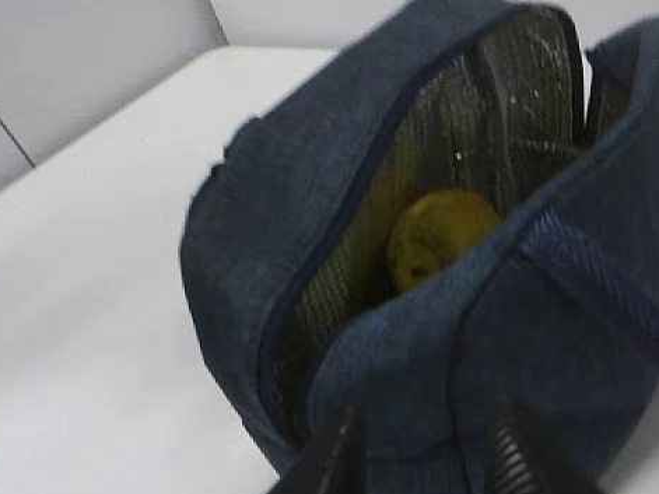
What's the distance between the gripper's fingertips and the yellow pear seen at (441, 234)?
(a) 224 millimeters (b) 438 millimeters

a

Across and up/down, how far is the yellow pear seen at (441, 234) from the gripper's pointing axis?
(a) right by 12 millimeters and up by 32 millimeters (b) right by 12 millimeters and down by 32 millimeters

b

